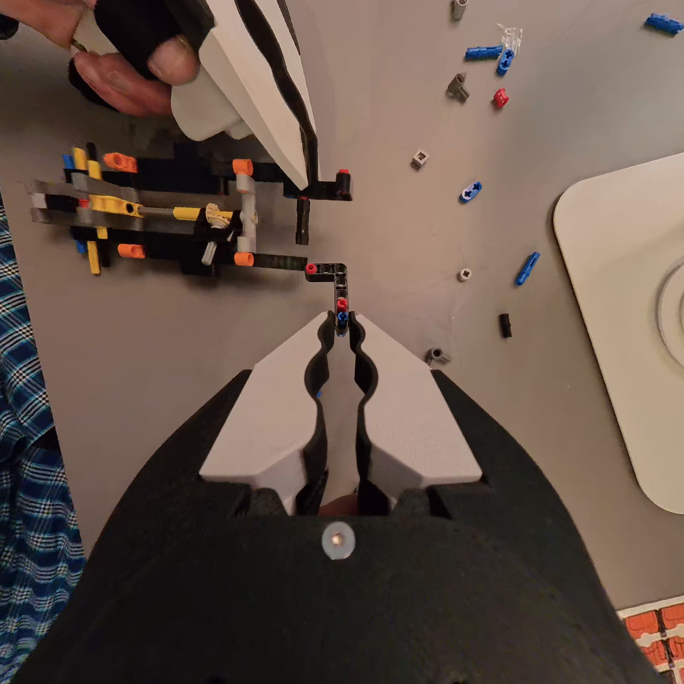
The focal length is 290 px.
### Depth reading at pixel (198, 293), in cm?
~19.1 centimeters

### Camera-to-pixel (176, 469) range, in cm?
~6.4 centimeters

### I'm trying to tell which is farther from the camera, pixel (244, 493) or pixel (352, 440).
pixel (352, 440)

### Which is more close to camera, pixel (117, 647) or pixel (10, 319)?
pixel (117, 647)

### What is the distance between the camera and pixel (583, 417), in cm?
~19.0 centimeters

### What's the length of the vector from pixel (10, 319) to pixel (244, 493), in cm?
~24.5 centimeters

